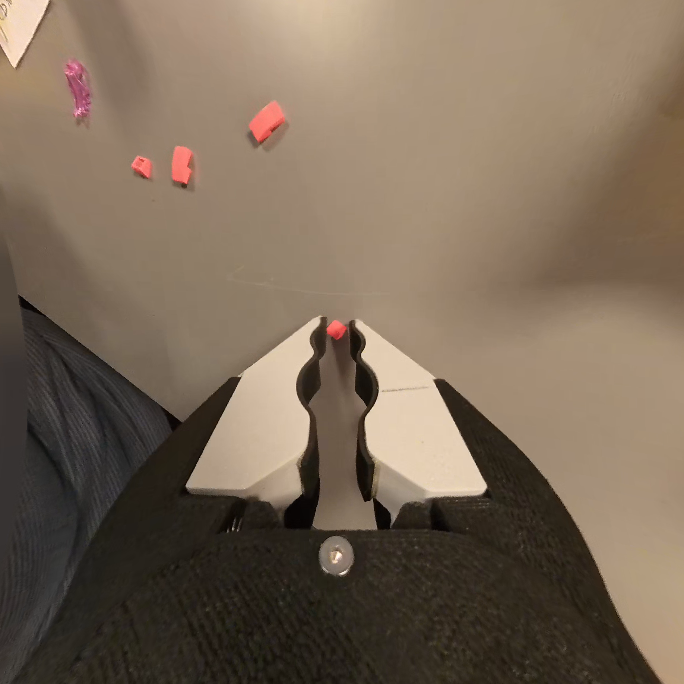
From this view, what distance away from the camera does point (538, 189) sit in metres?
0.120

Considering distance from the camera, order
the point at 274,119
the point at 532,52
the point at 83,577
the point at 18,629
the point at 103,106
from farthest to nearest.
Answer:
the point at 18,629
the point at 103,106
the point at 274,119
the point at 532,52
the point at 83,577

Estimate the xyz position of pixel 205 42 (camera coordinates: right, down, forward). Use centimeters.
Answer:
(-6.6, -14.5, 14.8)

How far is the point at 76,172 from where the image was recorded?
7.57 inches

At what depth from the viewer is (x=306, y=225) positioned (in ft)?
0.503

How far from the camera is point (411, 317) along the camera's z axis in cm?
14.7

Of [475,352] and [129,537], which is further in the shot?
[475,352]

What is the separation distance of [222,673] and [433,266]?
0.139 m

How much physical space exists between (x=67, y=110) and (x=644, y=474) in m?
0.361

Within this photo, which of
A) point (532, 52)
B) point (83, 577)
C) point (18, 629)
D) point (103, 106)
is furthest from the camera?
point (18, 629)

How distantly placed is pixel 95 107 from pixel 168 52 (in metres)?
0.060

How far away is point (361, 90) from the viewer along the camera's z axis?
13.2 cm

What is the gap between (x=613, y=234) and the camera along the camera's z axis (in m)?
0.116

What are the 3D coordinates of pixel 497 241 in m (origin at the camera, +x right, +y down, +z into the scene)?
(0.066, -0.042, 0.129)

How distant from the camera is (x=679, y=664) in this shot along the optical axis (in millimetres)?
143

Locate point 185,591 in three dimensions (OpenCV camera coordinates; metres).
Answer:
(-0.024, 0.038, 0.045)

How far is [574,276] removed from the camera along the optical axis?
123 mm

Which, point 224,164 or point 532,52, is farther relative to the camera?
point 224,164

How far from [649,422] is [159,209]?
0.877 feet

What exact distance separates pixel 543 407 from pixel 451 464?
0.314ft

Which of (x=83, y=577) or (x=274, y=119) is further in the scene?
(x=274, y=119)

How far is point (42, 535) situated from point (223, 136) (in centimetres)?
28.9

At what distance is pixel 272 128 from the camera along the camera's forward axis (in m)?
0.145
